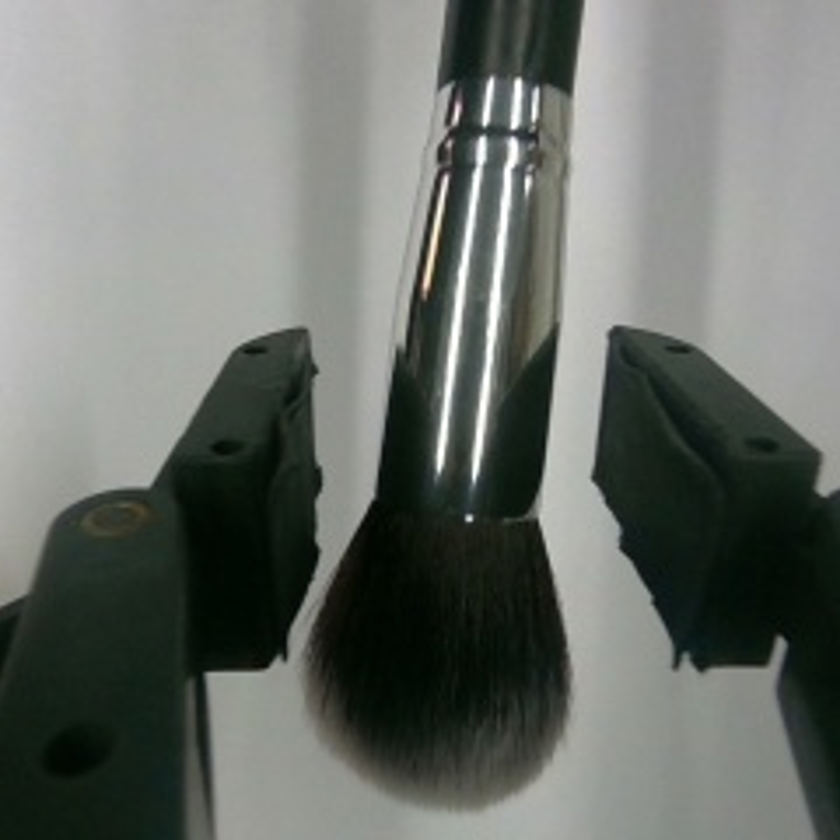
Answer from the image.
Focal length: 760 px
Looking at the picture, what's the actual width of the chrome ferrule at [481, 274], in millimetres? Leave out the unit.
21

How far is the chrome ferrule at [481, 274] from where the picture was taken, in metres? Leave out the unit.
0.095

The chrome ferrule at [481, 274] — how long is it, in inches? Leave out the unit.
2.2

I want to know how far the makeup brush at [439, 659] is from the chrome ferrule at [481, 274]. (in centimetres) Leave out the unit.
4.8

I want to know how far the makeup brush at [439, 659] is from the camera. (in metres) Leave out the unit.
0.093

